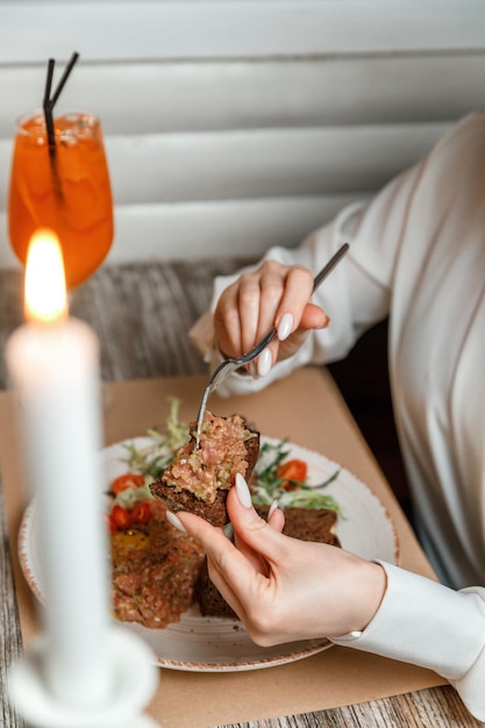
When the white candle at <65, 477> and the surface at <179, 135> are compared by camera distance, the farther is the surface at <179, 135>.
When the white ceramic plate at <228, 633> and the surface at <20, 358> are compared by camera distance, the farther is the white ceramic plate at <228, 633>.
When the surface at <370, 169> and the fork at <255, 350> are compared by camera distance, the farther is the surface at <370, 169>.
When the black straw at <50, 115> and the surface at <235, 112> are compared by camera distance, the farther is the surface at <235, 112>.
